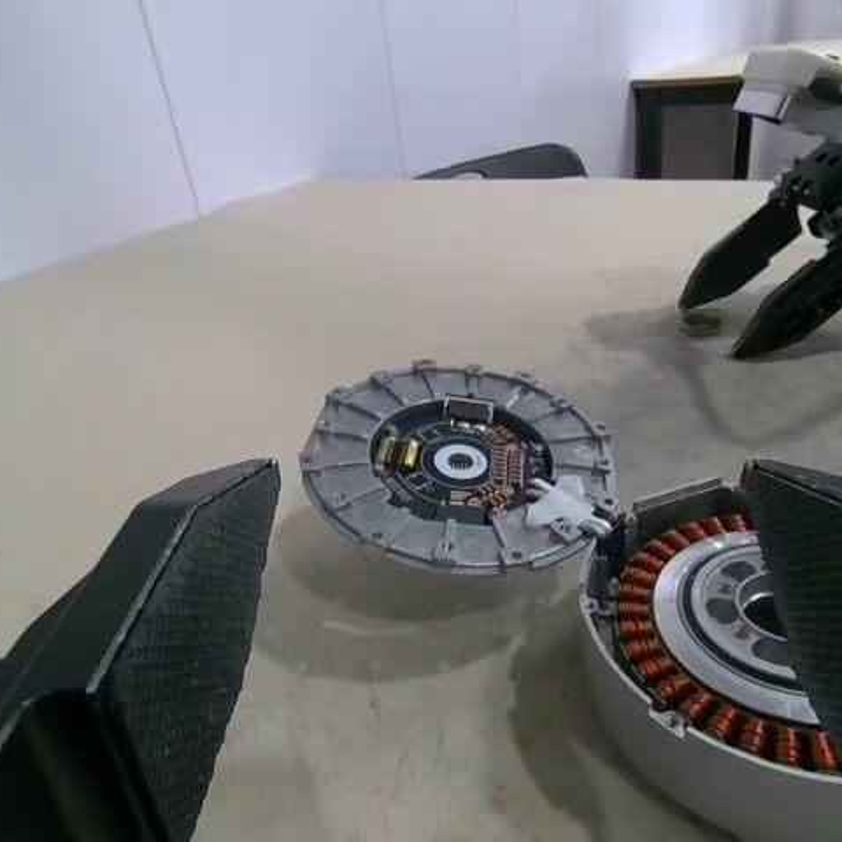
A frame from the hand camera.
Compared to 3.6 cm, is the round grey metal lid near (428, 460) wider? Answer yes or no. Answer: yes
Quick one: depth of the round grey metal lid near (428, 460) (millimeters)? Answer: approx. 193 mm
